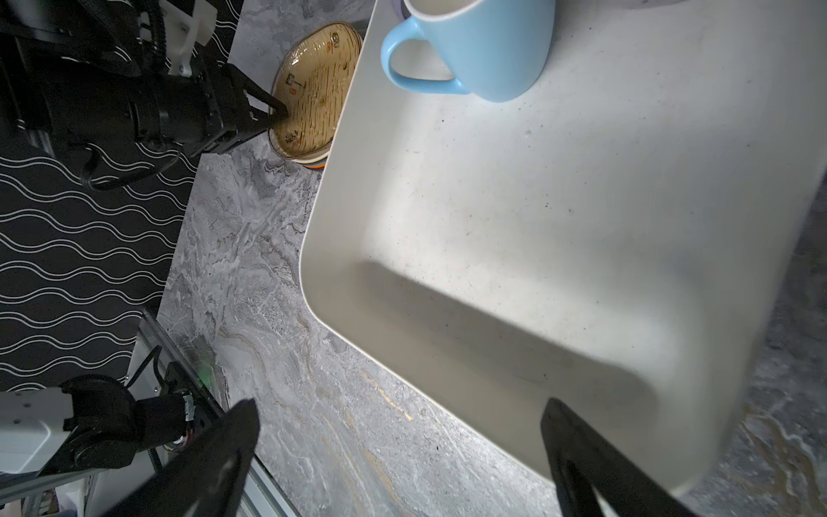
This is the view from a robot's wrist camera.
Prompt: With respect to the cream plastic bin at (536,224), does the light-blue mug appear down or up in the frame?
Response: Up.

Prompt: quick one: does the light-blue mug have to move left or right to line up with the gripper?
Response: Left.

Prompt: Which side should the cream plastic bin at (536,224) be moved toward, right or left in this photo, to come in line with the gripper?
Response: Left.

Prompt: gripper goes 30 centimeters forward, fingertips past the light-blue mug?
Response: Yep.

